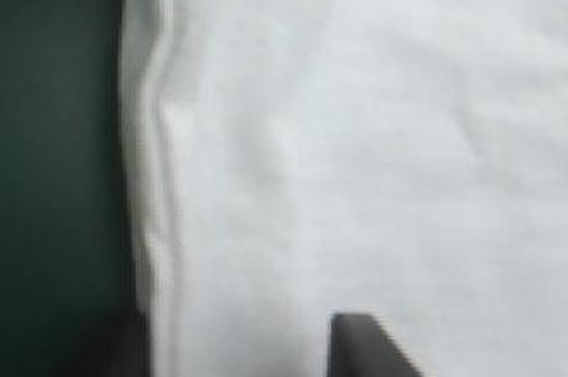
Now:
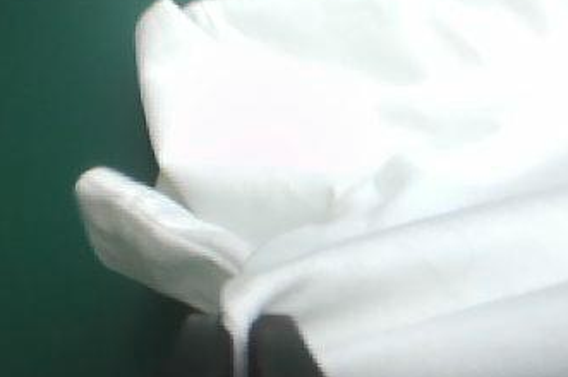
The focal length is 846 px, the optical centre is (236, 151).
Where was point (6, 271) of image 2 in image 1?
out of view
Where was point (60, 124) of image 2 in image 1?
out of view
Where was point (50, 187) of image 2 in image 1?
out of view
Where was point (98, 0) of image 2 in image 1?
out of view
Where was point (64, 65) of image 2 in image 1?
out of view
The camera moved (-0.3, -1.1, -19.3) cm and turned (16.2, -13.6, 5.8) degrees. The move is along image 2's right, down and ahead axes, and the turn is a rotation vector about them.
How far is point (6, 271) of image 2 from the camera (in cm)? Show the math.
In image 1: out of view, so can't triangulate
Depth ≈ 32.2 cm
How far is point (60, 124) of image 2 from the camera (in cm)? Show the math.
In image 1: out of view, so can't triangulate
Depth ≈ 34.8 cm
